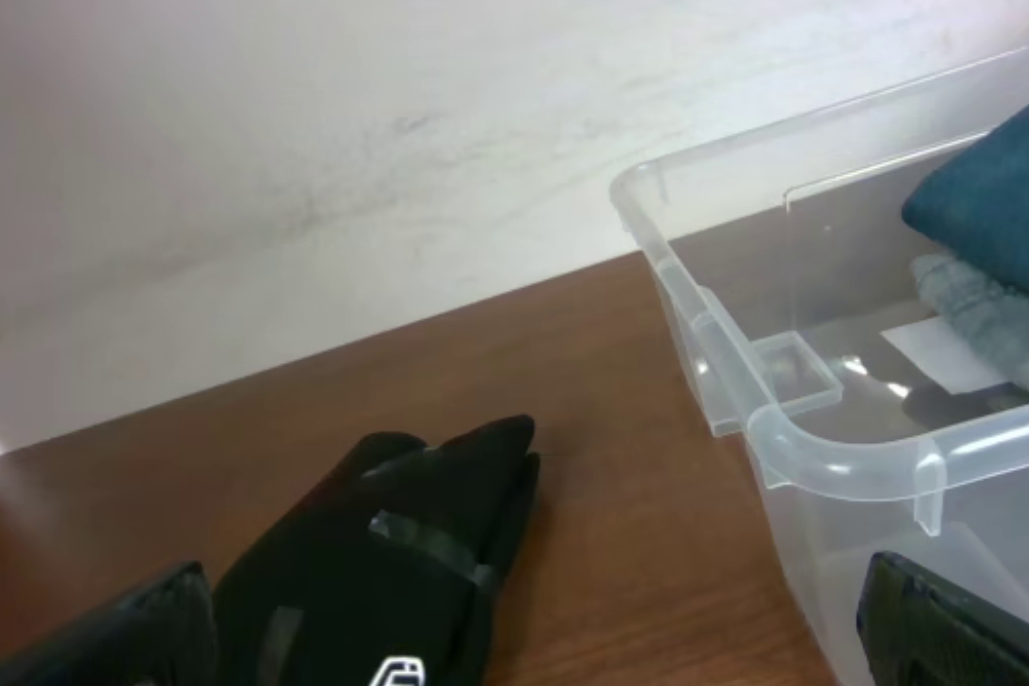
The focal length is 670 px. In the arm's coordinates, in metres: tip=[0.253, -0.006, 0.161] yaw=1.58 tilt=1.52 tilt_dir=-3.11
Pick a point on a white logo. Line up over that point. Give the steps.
White logo: pixel (397, 684)
Spot straight below the gripper: below the picture
Gap right in the picture ~ -0.093 m
Gap up in the picture ~ 0.087 m
Picture right, in the arm's axes = (cos(yaw), sin(yaw)) = (cos(1.58), sin(1.58)) = (-0.009, 1.000)
Picture up, in the arm's axes = (-sin(yaw), cos(yaw)) = (-1.000, -0.009)
Move = gap right * picture right + gap up * picture up = -0.093 * (-0.009, 1.000) + 0.087 * (-1.000, -0.009) = (-0.086, -0.094) m
Target = tip + move = (0.253, -0.006) + (-0.086, -0.094) = (0.167, -0.100) m
Distance to move = sqrt((-0.086)**2 + (-0.094)**2) = 0.127 m
Lined up already (within 0.02 m)? 0.127 >= 0.02, so no
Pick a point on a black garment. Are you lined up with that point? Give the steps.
Black garment: pixel (356, 594)
Spot straight below the gripper: below the picture
Gap right in the picture ~ -0.113 m
Gap up in the picture ~ 0.121 m
Picture right, in the arm's axes = (cos(yaw), sin(yaw)) = (cos(1.58), sin(1.58)) = (-0.009, 1.000)
Picture up, in the arm's axes = (-sin(yaw), cos(yaw)) = (-1.000, -0.009)
Move = gap right * picture right + gap up * picture up = -0.113 * (-0.009, 1.000) + 0.121 * (-1.000, -0.009) = (-0.120, -0.114) m
Target = tip + move = (0.253, -0.006) + (-0.120, -0.114) = (0.133, -0.120) m
Distance to move = sqrt((-0.120)**2 + (-0.114)**2) = 0.166 m
Lined up (within 0.02 m)? 0.166 >= 0.02, so no
